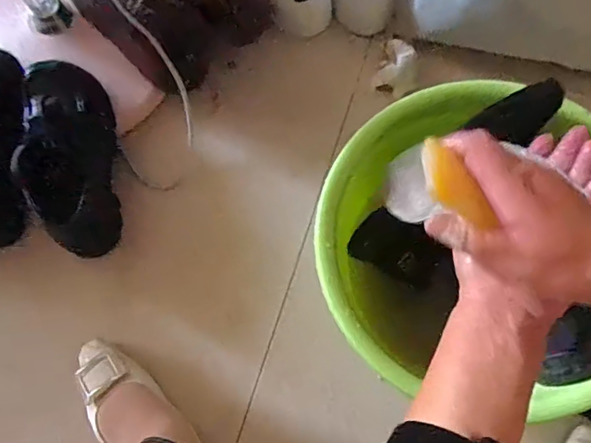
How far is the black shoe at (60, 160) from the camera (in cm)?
62.8
